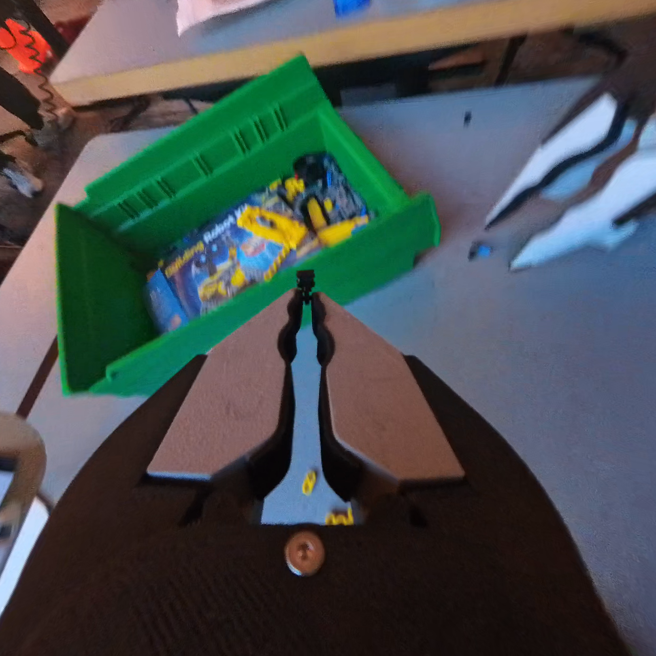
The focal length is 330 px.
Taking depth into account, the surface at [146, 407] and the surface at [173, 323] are 264 mm apart.
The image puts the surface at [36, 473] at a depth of 248 mm.
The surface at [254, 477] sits 69 mm from the camera.
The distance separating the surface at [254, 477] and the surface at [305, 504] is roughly 211 mm.
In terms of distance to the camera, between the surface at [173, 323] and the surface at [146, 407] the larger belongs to the surface at [173, 323].
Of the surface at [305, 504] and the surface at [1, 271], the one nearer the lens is the surface at [305, 504].
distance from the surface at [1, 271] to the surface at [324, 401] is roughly 2181 mm
